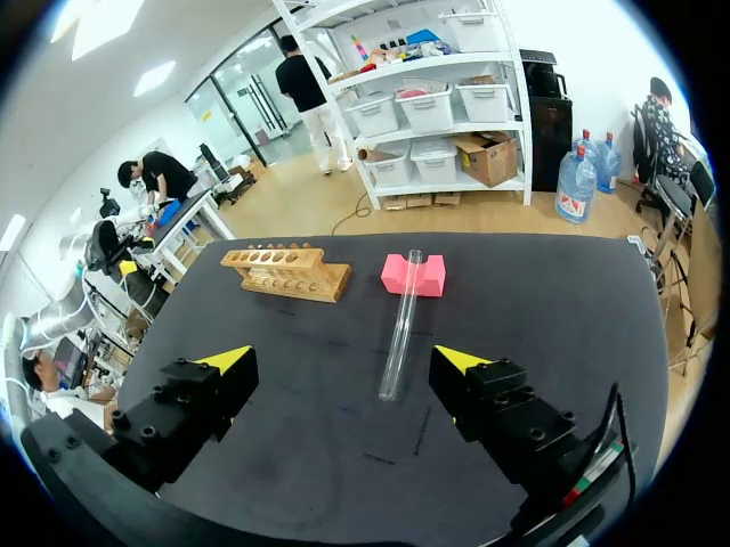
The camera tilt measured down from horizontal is 46 deg.
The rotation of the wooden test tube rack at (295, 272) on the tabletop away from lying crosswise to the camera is 13 deg.
